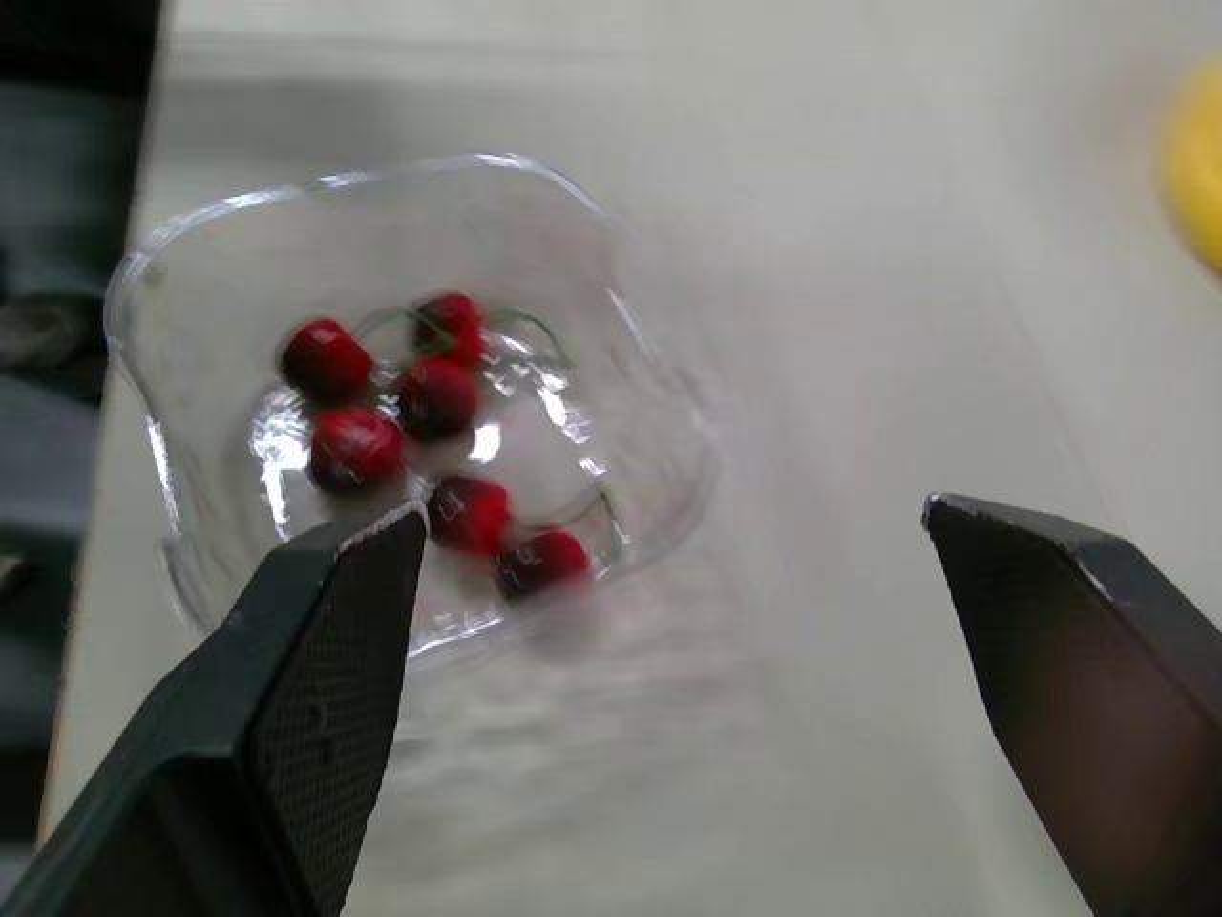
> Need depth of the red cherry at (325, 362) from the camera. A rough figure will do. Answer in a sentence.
Judging by eye, the red cherry at (325, 362) is 0.28 meters from the camera.
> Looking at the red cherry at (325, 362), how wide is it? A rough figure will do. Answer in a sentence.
The real-world width of the red cherry at (325, 362) is close to 0.03 meters.
